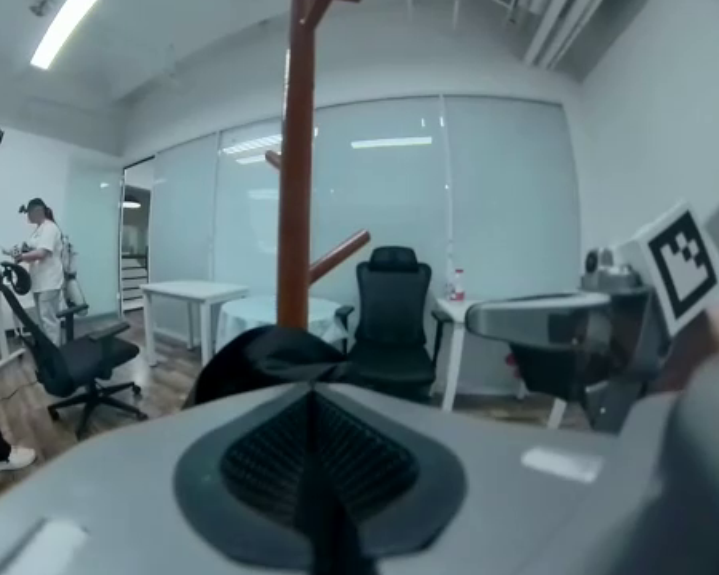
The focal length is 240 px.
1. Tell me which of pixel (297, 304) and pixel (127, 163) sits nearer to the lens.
Should be pixel (297, 304).
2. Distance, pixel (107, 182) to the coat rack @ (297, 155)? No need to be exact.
14 feet or so.
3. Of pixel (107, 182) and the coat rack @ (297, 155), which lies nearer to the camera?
The coat rack @ (297, 155) is closer to the camera.
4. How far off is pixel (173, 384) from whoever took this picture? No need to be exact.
Estimated at 5 feet.
